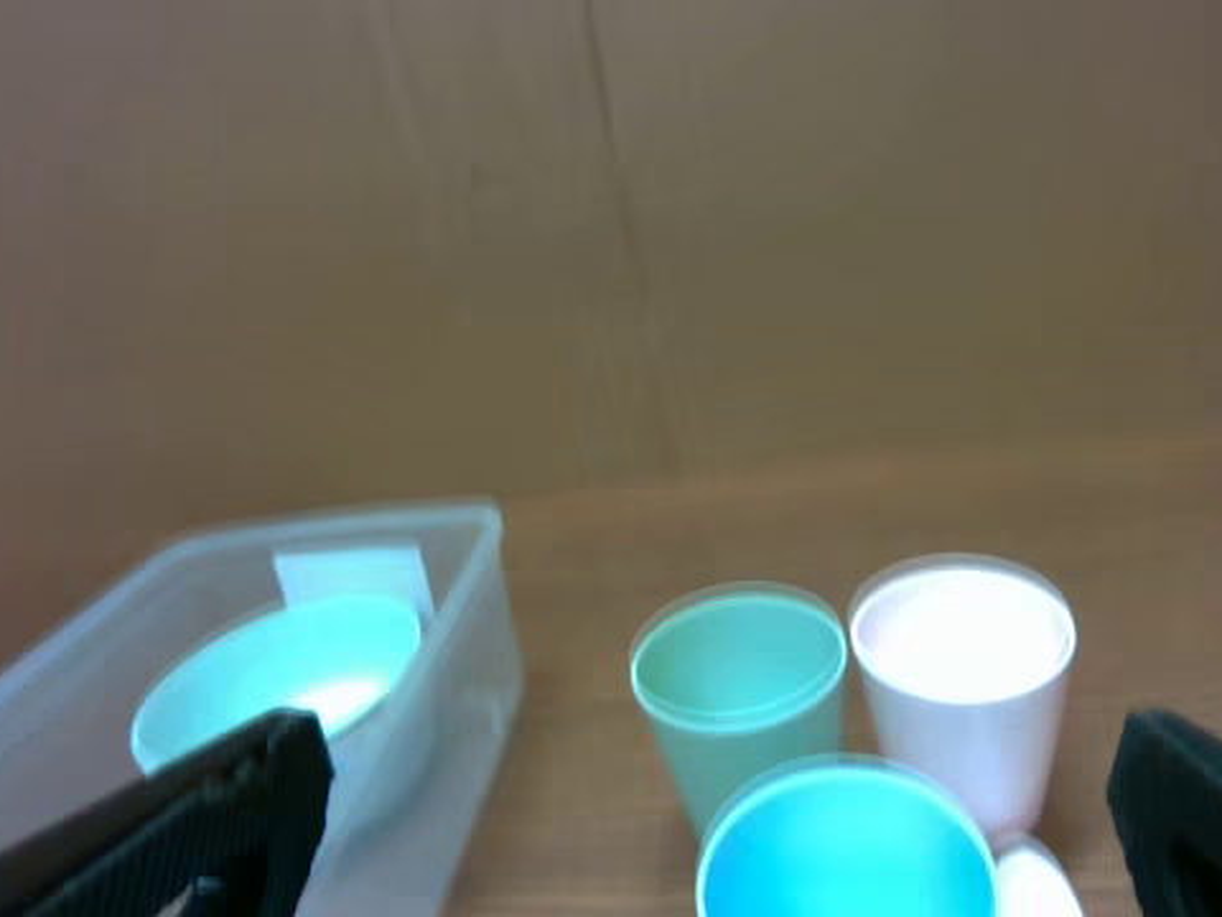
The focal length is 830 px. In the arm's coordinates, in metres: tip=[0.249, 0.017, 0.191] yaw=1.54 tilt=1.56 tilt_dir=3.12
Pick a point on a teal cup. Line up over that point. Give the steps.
Teal cup: pixel (742, 648)
Going straight down, the gripper lands: below the picture
Gap right in the picture ≈ -0.011 m
Gap up in the picture ≈ 0.200 m
Picture right, in the arm's axes = (cos(yaw), sin(yaw)) = (cos(1.54), sin(1.54)) = (0.031, 1.000)
Picture up, in the arm's axes = (-sin(yaw), cos(yaw)) = (-1.000, 0.031)
Move = gap right × picture right + gap up × picture up = -0.011 × (0.031, 1.000) + 0.200 × (-1.000, 0.031) = (-0.200, -0.005) m
Goal = tip + move = (0.249, 0.017) + (-0.200, -0.005) = (0.049, 0.012) m
Distance to move = √((-0.200)² + (-0.005)²) = 0.200 m
Already lined up (within 0.02 m)? 0.200 ≥ 0.02, so no
